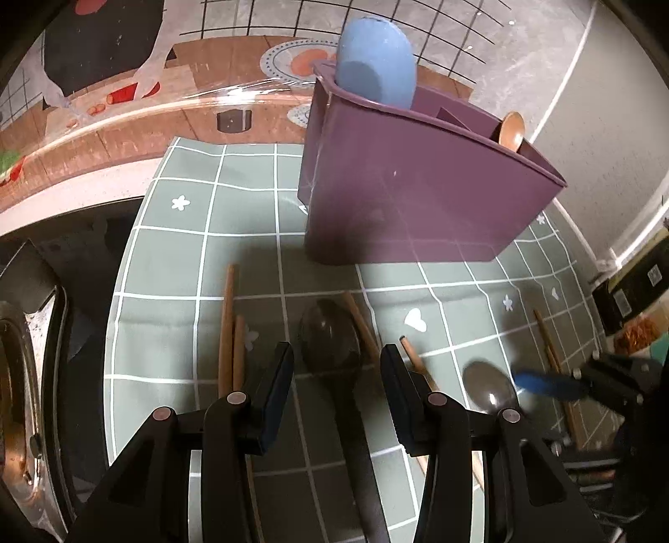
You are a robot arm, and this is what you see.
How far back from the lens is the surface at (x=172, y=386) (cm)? 10.0 cm
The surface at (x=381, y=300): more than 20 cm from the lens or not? No
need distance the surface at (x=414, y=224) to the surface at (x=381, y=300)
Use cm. 5.0 cm
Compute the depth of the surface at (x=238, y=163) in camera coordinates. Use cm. 19.9 cm
